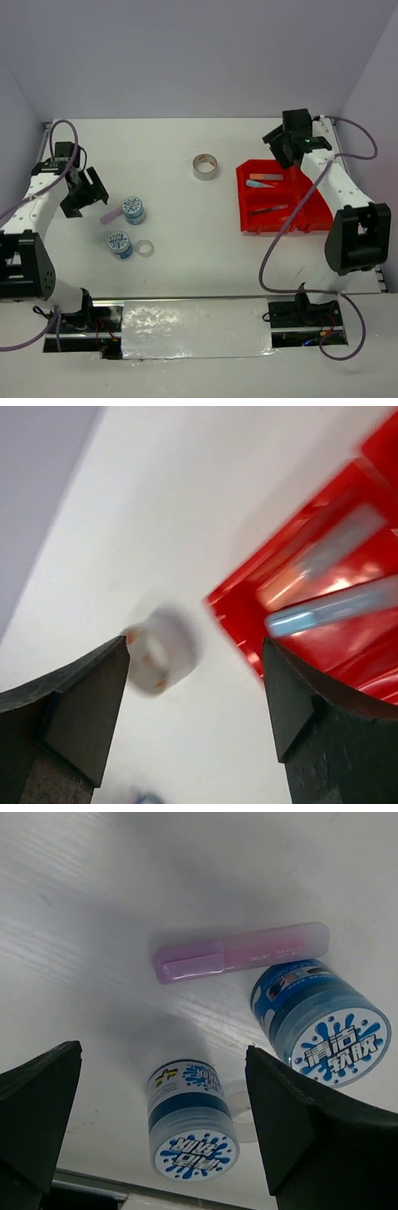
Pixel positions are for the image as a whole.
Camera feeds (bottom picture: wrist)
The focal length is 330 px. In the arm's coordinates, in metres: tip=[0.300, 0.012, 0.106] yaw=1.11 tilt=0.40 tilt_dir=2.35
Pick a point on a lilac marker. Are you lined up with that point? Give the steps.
Lilac marker: at (240, 953)
Going straight down, the gripper lands at: (148, 972)
Gap right in the image ≈ 0.062 m
Gap up in the image ≈ 0.015 m
Image right, in the arm's axes = (cos(yaw), sin(yaw)) = (cos(1.11), sin(1.11)) = (0.445, 0.896)
Image up, in the arm's axes = (-sin(yaw), cos(yaw)) = (-0.896, 0.445)
Move = gap right × image right + gap up × image up = 0.062 × (0.445, 0.896) + 0.015 × (-0.896, 0.445) = (0.014, 0.062) m
Goal = tip + move = (0.300, 0.012) + (0.014, 0.062) = (0.314, 0.074) m
Length of the move = √(0.014² + 0.062²) = 0.064 m
Lined up (within 0.02 m)? 0.064 ≥ 0.02, so no
